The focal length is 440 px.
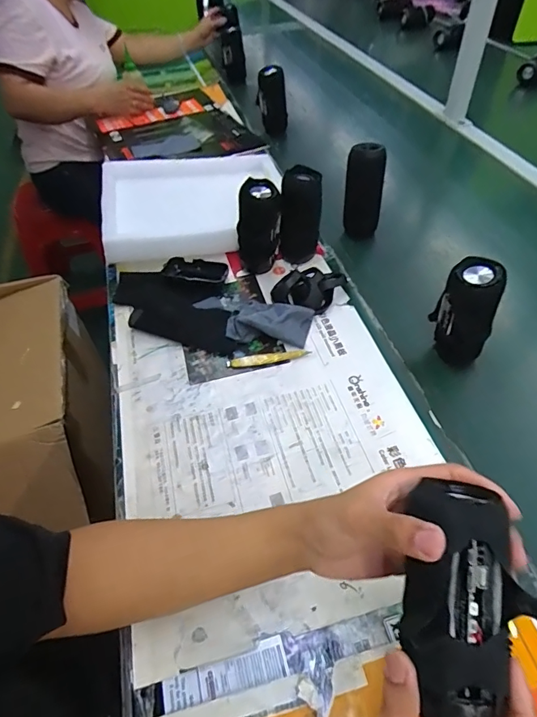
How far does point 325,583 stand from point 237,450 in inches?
7.06

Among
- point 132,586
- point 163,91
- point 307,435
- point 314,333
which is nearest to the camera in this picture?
point 132,586

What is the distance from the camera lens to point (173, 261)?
75.6cm

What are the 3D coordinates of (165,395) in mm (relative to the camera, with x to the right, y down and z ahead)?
(-140, 50, 592)

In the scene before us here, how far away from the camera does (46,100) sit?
1229mm

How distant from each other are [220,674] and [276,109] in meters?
1.23

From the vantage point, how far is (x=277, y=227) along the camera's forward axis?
70.6cm

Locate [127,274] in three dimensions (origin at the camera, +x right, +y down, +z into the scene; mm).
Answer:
(-247, -147, 764)

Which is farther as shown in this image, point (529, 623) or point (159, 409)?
point (159, 409)

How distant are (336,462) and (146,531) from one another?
230 mm

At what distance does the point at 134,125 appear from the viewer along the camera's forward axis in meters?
1.24

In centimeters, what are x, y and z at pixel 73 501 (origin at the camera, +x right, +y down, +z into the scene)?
(-29.1, 21.3, 65.0)

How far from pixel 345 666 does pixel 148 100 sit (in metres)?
1.42

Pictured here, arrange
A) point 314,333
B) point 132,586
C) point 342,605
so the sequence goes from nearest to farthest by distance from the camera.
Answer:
point 132,586
point 342,605
point 314,333

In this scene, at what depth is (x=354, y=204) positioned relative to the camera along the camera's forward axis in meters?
0.80

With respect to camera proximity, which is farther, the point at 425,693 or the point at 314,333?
the point at 314,333

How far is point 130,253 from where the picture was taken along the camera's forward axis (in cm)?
76.7

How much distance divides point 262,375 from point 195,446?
0.14 m

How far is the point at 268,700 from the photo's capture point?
370 millimetres

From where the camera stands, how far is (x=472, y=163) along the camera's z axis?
47.92 inches

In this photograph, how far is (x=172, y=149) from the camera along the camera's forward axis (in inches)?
43.94

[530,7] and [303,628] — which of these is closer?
[303,628]

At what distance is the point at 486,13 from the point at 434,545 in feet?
4.09
